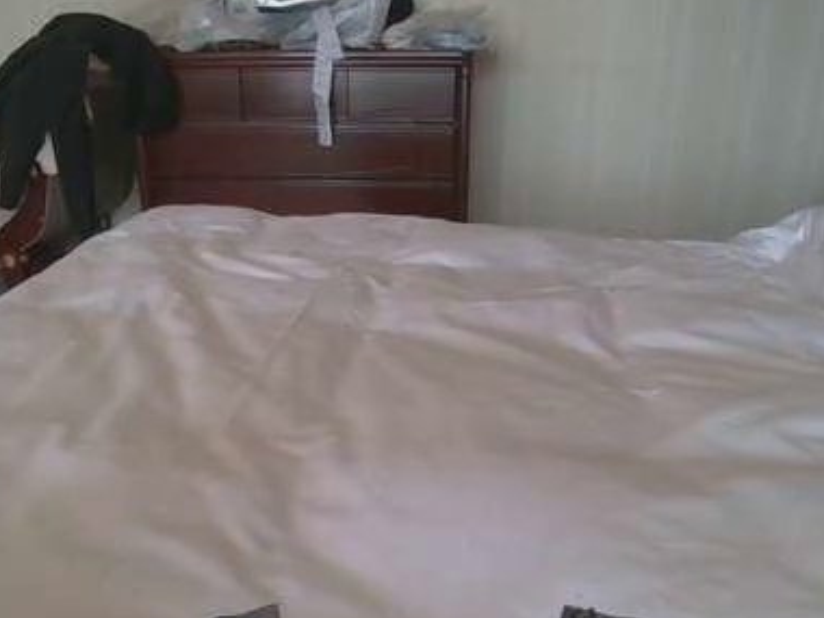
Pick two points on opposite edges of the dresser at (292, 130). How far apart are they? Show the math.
Physical size ≈ 100.0 cm
Edge pixels: (179, 126), (469, 137)
Size in the image = sqrt((469 - 179)^2 + (137 - 126)^2) = 290 px
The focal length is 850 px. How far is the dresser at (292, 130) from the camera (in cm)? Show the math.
Distance from the camera = focal length * physical size / size in the image = 850 * 100.0 / 290 = 293.1 cm
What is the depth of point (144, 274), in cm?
116.8
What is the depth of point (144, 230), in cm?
139.9
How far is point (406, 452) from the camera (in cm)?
66.2
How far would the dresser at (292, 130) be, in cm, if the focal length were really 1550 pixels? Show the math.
Distance from the camera = focal length * physical size / size in the image = 1550 * 100.0 / 290 = 534.5 cm
